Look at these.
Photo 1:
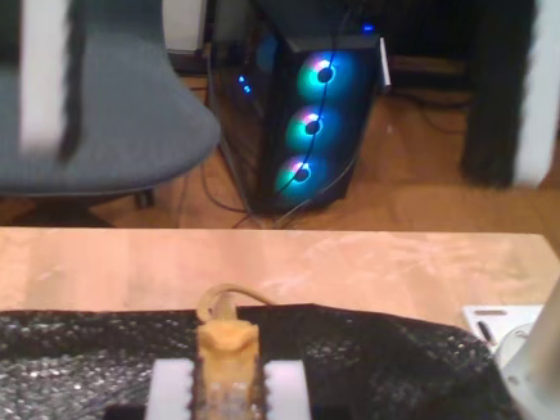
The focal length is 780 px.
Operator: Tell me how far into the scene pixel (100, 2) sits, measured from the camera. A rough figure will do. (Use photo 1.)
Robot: I'd estimate 1.5m.
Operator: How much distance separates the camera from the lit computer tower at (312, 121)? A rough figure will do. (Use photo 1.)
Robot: It's roughly 1.9m from the lens.
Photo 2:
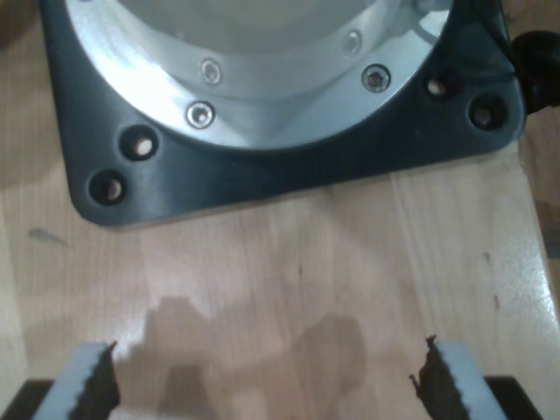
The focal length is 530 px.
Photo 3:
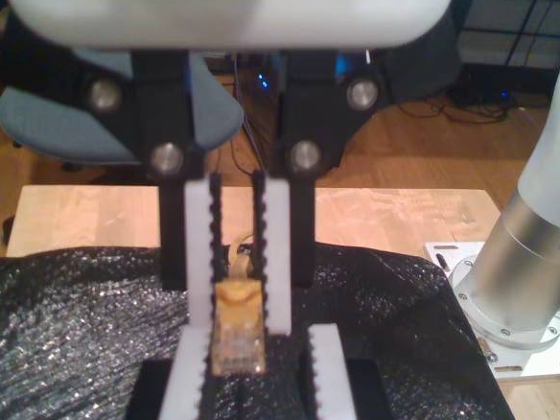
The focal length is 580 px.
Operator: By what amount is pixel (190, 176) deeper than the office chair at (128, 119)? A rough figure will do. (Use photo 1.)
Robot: Roughly 0.8m farther from the camera.
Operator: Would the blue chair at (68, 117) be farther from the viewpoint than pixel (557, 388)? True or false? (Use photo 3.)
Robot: true
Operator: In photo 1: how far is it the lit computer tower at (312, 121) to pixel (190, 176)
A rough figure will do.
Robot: 0.4m or so.
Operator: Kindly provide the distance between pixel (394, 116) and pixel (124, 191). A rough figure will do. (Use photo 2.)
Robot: My estimate is 0.1m.
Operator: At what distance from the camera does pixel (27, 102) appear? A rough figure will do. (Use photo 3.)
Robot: Close to 1.3m.
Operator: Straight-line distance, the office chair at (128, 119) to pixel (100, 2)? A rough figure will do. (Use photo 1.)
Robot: Roughly 0.3m in a straight line.
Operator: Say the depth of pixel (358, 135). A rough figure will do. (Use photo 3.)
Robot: 2.4m or so.
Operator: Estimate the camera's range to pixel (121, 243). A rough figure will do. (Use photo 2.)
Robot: About 0.2m.
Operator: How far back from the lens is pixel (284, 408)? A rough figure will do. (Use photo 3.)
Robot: Approximately 0.4m.
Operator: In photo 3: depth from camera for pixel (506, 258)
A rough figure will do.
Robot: It's about 0.6m away.
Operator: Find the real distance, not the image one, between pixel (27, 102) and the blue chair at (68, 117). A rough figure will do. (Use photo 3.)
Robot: roughly 0.1m
